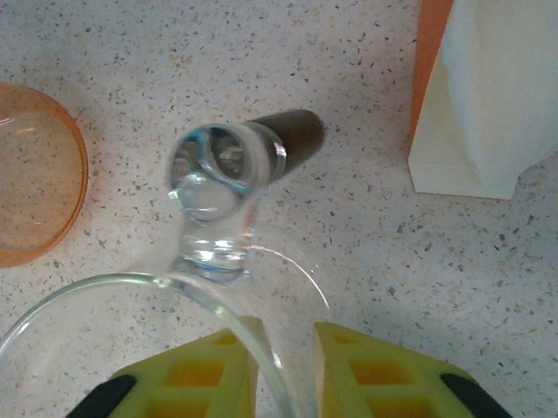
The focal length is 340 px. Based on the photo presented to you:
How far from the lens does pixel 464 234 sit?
167mm

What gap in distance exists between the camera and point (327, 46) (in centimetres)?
18.5

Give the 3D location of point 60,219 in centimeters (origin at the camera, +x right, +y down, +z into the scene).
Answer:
(-13.0, 0.4, 20.1)

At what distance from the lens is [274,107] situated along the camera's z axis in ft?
0.612

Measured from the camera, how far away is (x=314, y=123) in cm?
17.4

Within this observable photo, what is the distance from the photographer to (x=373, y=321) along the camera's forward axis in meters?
0.171

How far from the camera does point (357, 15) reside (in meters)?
0.184

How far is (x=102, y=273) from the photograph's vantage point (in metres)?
0.194

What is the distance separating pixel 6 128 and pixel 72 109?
47 millimetres

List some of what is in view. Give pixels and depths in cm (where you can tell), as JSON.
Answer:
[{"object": "white paper coffee filter", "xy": [484, 97], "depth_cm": 11.3}, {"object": "clear glass dripper", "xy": [214, 186]}]

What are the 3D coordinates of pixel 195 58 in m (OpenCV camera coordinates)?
(-0.049, -0.089, 0.196)

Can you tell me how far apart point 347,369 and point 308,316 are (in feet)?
0.367

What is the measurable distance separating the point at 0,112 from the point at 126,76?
8.6 centimetres

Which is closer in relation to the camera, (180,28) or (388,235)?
(388,235)

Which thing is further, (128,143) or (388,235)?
(128,143)

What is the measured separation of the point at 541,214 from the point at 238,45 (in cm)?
18.0

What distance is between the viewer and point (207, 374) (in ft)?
0.235
